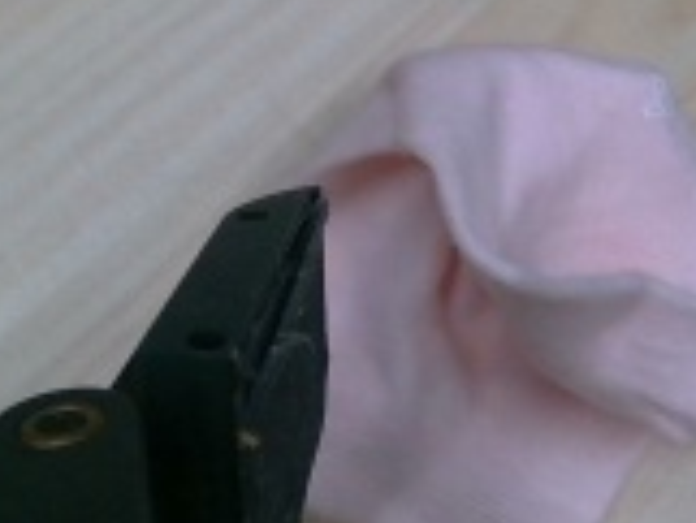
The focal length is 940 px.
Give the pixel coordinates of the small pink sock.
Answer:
(520, 326)

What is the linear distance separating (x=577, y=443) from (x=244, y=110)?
86 mm

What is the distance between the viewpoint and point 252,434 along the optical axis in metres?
0.075

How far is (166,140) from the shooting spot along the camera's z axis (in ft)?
0.572

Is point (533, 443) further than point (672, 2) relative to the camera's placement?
No

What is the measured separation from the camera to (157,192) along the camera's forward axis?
172mm

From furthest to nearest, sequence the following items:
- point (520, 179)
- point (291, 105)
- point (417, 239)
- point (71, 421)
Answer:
point (291, 105), point (417, 239), point (520, 179), point (71, 421)

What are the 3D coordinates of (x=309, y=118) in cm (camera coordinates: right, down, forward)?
(-0.7, -2.7, 17.7)

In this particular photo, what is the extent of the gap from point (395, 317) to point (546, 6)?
0.074 metres

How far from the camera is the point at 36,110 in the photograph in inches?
6.86

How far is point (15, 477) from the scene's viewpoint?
0.221 ft

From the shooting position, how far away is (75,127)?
174 millimetres

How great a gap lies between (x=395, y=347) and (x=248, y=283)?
8.4 cm

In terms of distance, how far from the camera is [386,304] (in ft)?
0.535

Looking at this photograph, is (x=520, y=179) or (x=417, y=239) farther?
(x=417, y=239)

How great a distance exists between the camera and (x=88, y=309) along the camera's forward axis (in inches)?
6.52

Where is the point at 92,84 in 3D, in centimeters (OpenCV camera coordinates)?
(-4.6, -3.3, 17.6)

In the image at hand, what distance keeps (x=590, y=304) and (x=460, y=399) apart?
50 mm
